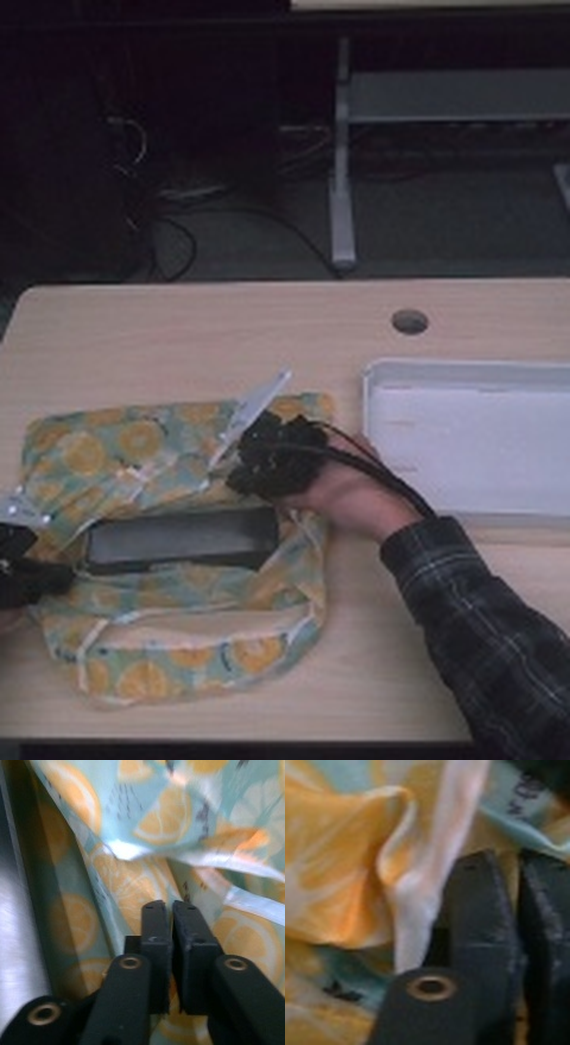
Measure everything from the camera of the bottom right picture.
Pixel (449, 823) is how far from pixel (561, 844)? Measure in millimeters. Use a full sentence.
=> Measured in 3D, the distance from pixel (561, 844) to pixel (449, 823) is 22 mm.
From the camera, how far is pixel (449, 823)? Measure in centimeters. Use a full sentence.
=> Along the camera's viewing axis, pixel (449, 823) is 8.6 cm out.
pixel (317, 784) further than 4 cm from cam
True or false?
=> true
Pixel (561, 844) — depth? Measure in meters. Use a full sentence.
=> The distance from the camera to pixel (561, 844) is 0.095 m.
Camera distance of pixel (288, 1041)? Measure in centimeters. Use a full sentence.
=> Relative to the camera, pixel (288, 1041) sits at a depth of 9.0 cm.
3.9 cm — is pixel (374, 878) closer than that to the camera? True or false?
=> false
